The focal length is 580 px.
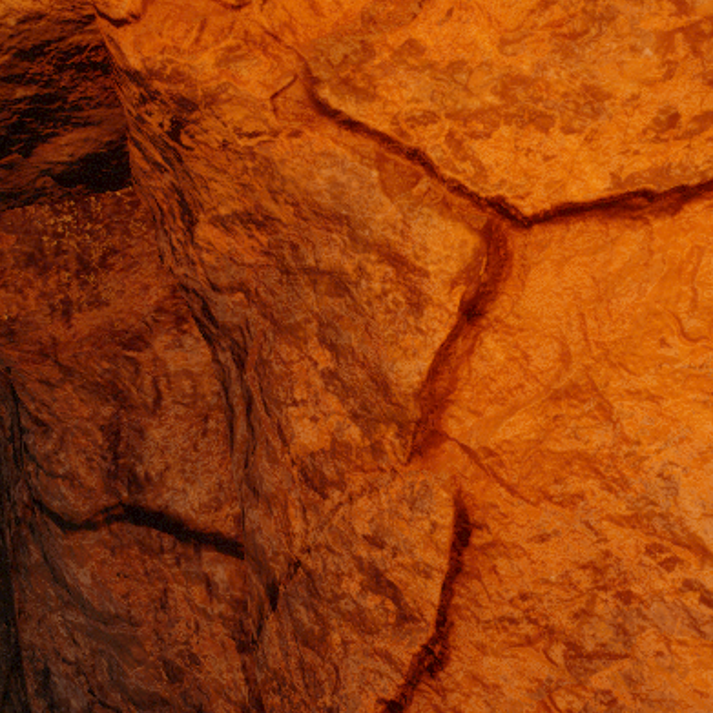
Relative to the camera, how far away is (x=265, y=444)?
1834 millimetres

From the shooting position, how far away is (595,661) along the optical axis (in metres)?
1.29

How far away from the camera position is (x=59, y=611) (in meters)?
2.57

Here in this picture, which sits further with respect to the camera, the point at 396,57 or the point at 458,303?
the point at 396,57

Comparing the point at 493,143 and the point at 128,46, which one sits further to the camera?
the point at 128,46

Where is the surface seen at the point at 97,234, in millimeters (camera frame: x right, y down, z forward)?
(-870, -430, 2115)

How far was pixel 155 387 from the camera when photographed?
2.20 m

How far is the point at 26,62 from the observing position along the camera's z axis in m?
1.50

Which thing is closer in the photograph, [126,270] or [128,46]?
[128,46]

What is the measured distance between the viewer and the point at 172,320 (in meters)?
2.13

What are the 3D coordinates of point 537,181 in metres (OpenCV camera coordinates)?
(0.41, -0.40, 1.25)

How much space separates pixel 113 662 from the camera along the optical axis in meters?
2.39

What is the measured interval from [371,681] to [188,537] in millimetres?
819

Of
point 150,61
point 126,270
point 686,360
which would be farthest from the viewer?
point 126,270

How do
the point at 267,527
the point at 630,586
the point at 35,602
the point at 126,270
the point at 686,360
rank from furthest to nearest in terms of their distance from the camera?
the point at 35,602
the point at 126,270
the point at 267,527
the point at 630,586
the point at 686,360

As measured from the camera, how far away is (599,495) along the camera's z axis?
1257mm

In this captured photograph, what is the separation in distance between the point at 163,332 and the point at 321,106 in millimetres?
1082

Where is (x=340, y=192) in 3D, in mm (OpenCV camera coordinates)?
(-36, -415, 1450)

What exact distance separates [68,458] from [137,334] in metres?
0.55

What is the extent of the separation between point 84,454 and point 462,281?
1.63m

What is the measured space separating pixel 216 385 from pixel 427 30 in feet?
4.37

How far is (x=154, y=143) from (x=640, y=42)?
51.6 inches

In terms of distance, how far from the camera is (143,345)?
218 cm
